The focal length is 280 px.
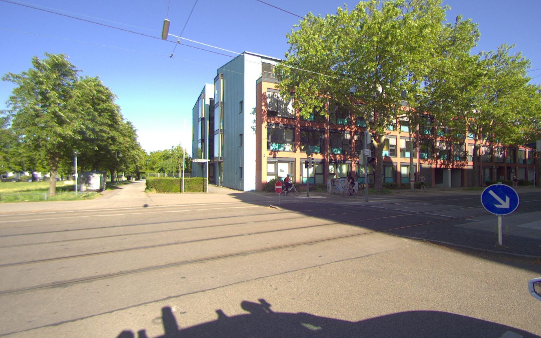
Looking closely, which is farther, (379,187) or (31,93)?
(379,187)

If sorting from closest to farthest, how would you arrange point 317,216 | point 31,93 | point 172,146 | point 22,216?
point 317,216 → point 22,216 → point 31,93 → point 172,146

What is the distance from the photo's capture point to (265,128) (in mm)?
26903

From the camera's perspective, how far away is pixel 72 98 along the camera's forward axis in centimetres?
1725

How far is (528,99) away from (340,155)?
76.1ft

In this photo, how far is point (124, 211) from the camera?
12.0 metres

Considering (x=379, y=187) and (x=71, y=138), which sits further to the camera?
(x=379, y=187)

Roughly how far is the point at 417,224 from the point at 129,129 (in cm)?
3724

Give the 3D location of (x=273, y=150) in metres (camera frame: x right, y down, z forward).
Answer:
(0.12, -1.94, 27.05)

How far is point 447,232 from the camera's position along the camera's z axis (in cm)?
667

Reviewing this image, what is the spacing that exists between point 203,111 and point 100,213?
32.5 metres

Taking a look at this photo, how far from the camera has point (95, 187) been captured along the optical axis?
20.9m

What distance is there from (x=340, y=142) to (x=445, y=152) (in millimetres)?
19506

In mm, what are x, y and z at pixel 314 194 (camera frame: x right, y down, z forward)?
(3479, 1859, 23154)

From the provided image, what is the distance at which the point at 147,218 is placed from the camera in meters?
9.29

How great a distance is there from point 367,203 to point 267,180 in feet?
42.6

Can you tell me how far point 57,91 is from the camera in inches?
726

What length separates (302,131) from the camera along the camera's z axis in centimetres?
3371

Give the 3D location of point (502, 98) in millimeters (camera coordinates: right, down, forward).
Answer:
(25020, -7572, 30202)

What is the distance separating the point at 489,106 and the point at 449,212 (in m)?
28.0

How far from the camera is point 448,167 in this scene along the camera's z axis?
143 ft

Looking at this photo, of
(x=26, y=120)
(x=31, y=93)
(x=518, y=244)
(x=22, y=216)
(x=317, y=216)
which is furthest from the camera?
(x=31, y=93)
